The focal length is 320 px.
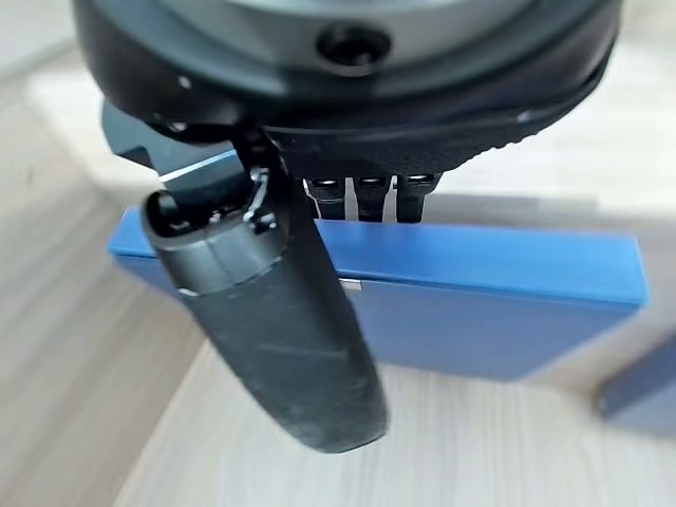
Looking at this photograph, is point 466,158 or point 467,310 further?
point 467,310

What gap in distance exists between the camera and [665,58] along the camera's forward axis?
133mm

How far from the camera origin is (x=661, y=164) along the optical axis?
164mm

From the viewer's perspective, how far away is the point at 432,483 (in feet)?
1.01

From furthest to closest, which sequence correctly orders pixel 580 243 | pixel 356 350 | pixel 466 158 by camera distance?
pixel 580 243
pixel 356 350
pixel 466 158

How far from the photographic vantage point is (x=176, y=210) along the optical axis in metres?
0.07

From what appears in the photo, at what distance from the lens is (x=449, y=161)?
63 mm

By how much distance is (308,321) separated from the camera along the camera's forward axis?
0.238ft

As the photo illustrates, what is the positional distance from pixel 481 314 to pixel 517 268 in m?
0.02

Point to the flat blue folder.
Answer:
(498, 307)

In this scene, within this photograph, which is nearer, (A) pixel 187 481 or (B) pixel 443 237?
(B) pixel 443 237

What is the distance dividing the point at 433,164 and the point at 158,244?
56 mm

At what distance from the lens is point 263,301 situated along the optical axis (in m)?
0.07

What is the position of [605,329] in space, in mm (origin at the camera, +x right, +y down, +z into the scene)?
(93, 23, 110)

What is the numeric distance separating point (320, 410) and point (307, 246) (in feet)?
0.16

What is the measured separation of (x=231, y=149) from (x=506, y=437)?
38.3cm

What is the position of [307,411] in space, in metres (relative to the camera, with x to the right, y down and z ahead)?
(-0.008, 0.041, 0.088)

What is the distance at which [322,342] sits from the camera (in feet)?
0.25
